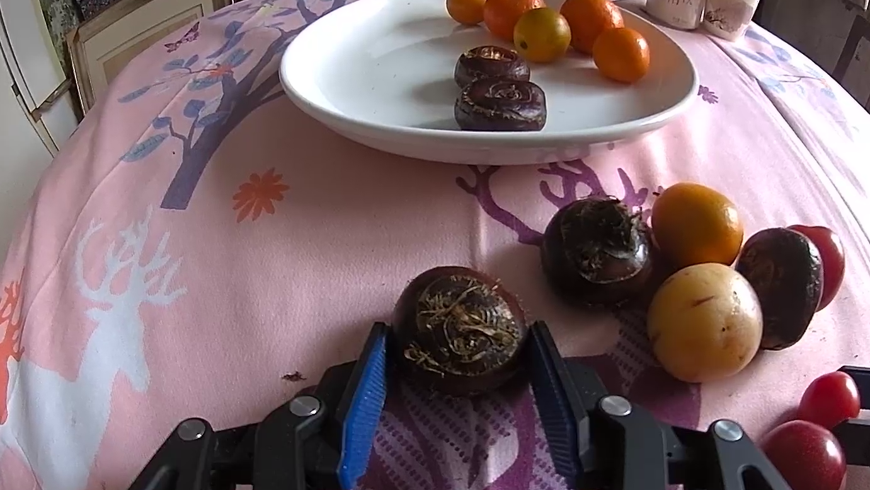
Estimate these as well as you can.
Input: If your eyes travel down the frame, which of the dark chestnut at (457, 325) or the yellow fruit at (542, 37) is the final one they meet?
Output: The dark chestnut.
Input: With equal real widths, which would appear wider in the image: the dark chestnut or the yellow fruit at (542, 37)?
Output: The dark chestnut.
